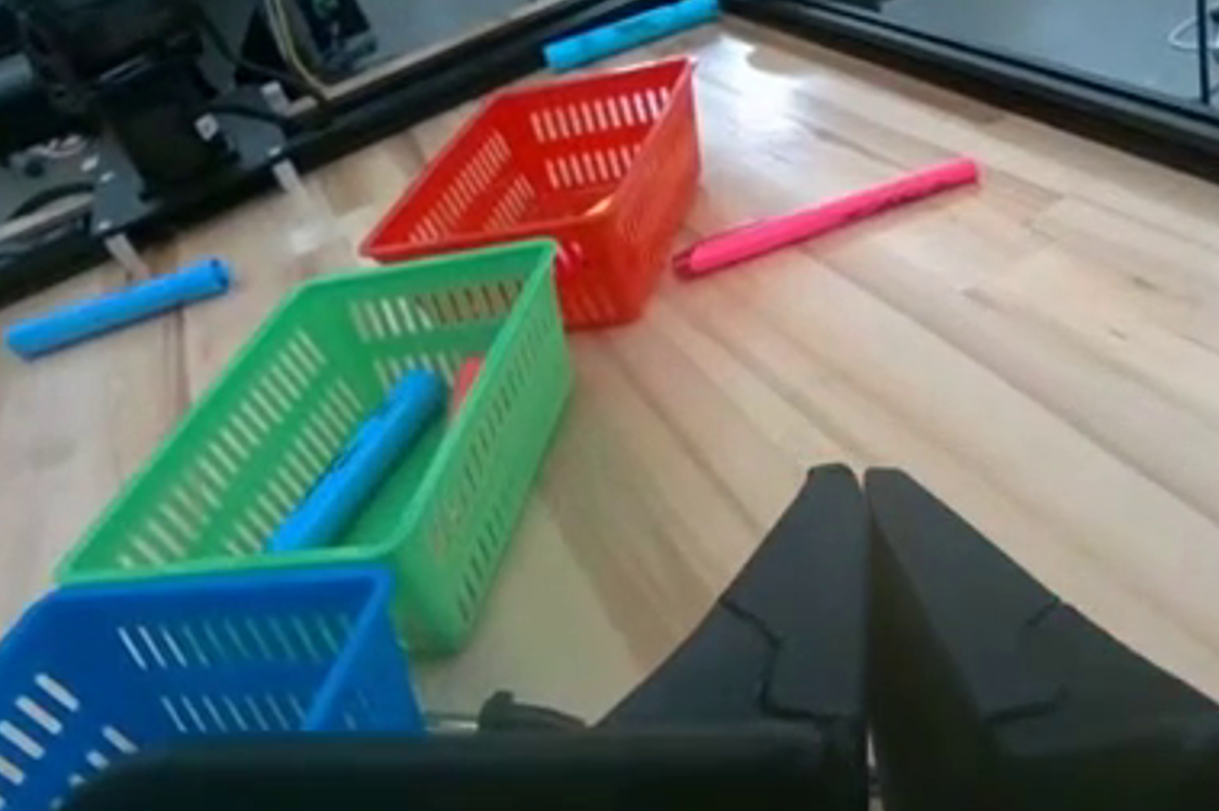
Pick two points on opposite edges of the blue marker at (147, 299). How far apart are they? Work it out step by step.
Real span ~ 12.0 cm
Edges: (12, 345), (225, 273)
Span in pixels = sqrt((225 - 12)**2 + (345 - 273)**2) = 225 px
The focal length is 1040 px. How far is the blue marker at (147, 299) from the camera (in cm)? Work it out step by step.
Distance = focal length * real span / span in pixels = 1040 * 12.0 / 225 = 55.5 cm
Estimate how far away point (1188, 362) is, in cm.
32.6
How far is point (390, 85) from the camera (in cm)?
74.7
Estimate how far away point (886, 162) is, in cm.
48.6
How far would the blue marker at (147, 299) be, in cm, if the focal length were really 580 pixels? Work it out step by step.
Distance = focal length * real span / span in pixels = 580 * 12.0 / 225 = 30.9 cm
